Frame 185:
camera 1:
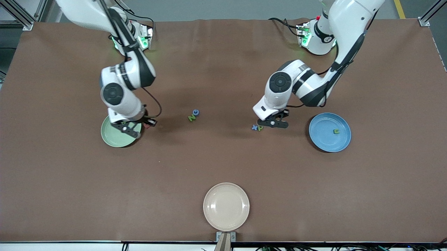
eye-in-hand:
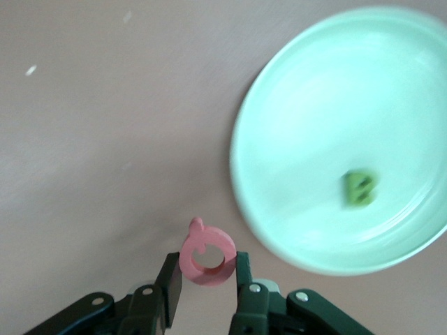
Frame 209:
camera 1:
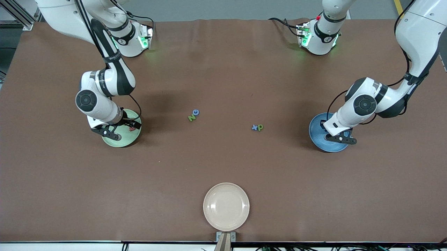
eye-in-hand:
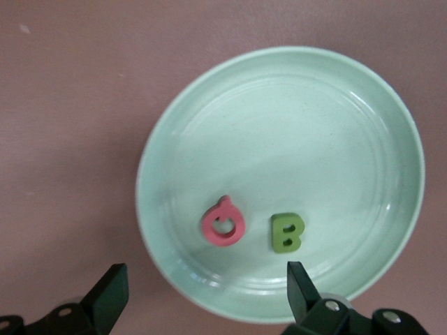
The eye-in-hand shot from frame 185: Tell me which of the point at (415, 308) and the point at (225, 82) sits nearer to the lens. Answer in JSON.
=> {"estimate": "point at (225, 82)"}
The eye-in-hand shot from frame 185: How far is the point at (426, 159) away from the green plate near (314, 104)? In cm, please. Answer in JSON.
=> {"estimate_cm": 11.0}
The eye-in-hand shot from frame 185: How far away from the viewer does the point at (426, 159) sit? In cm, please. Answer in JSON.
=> {"estimate_cm": 22.7}
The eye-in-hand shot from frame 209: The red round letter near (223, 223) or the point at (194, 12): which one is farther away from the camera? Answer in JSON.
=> {"estimate": "red round letter near (223, 223)"}
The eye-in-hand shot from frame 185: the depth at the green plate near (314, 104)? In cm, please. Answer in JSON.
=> {"estimate_cm": 21.4}
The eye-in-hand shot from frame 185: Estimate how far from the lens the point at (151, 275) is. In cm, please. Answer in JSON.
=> {"estimate_cm": 23.8}
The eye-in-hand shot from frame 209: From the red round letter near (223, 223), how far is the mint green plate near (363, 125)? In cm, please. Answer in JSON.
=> {"estimate_cm": 12.5}
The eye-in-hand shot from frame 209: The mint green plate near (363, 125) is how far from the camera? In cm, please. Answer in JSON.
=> {"estimate_cm": 19.3}
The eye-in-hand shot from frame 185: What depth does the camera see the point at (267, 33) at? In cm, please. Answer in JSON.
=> {"estimate_cm": 20.5}
